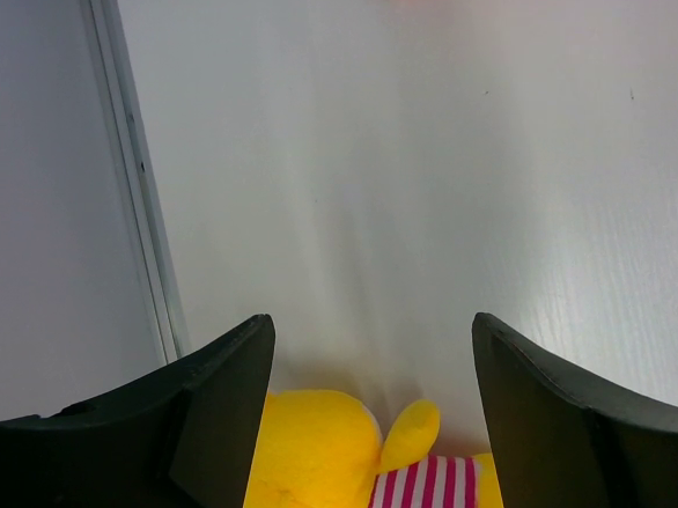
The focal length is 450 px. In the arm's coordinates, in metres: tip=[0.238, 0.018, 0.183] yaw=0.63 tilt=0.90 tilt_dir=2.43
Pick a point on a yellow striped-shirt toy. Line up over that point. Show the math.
Yellow striped-shirt toy: at (322, 464)
Going straight down, the gripper lands at: (442, 295)
Offset right in the picture ≈ -0.060 m
Offset up in the picture ≈ -0.094 m
Picture right, in the arm's axes = (cos(yaw), sin(yaw)) = (cos(0.63), sin(0.63)) = (0.808, 0.589)
Picture up, in the arm's axes = (-sin(yaw), cos(yaw)) = (-0.589, 0.808)
Move = offset right · picture right + offset up · picture up = -0.060 · (0.808, 0.589) + (-0.094) · (-0.589, 0.808) = (0.007, -0.111) m
Target = tip + move = (0.238, 0.018) + (0.007, -0.111) = (0.245, -0.093) m
Length of the move = √(0.007² + (-0.111)²) = 0.111 m
Lined up before the move (within 0.02 m)? 0.111 ≥ 0.02, so no
